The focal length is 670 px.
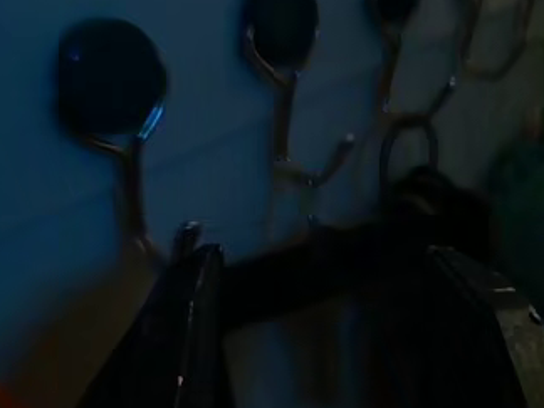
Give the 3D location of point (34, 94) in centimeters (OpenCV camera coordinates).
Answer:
(-3.7, -1.7, 10.3)

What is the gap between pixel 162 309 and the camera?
0.299 ft

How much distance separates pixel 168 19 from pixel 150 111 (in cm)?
1.7

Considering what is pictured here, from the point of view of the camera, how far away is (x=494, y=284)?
92 mm

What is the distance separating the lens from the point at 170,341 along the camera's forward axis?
8.4 centimetres

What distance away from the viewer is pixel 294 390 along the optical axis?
0.15 metres

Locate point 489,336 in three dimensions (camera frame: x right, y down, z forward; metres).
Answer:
(0.027, 0.016, 0.082)

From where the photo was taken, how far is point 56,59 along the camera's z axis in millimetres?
104

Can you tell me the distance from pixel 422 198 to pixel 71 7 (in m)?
0.11

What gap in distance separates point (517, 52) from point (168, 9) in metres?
0.15

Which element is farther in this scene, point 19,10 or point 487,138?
point 487,138

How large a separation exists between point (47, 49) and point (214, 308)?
4.7 cm

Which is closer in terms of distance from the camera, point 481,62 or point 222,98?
point 222,98

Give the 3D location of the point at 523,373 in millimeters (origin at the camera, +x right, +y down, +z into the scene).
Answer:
(28, 19, 75)

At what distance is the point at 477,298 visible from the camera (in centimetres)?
8.8

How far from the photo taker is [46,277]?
0.364 ft

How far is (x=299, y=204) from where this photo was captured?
0.15 meters

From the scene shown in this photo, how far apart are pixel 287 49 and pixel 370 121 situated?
0.132ft

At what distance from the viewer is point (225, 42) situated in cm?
12.9

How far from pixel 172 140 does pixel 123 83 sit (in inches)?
0.62

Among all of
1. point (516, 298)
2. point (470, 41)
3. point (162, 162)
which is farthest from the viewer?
point (470, 41)

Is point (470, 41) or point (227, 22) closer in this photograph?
point (227, 22)

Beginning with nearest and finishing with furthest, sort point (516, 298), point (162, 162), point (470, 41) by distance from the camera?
point (516, 298) < point (162, 162) < point (470, 41)
